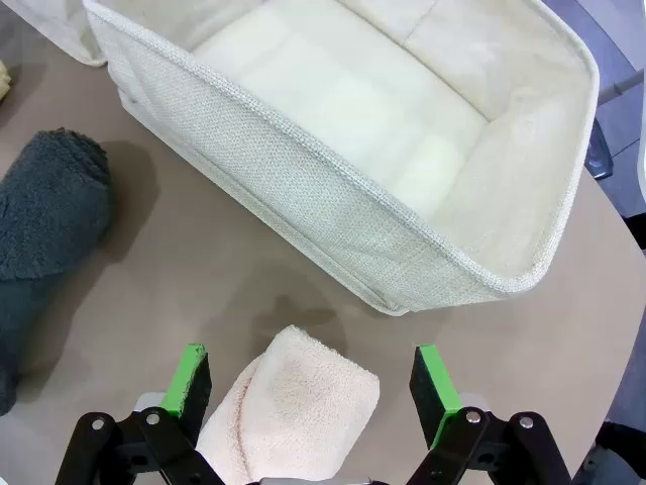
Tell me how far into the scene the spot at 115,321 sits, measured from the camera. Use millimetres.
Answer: 220mm
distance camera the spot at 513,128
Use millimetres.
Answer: 253mm
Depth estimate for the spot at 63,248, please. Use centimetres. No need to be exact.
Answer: 17cm
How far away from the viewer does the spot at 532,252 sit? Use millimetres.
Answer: 149mm
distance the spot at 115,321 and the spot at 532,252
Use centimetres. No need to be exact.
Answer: 25cm
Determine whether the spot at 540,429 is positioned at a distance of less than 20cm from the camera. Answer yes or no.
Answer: yes
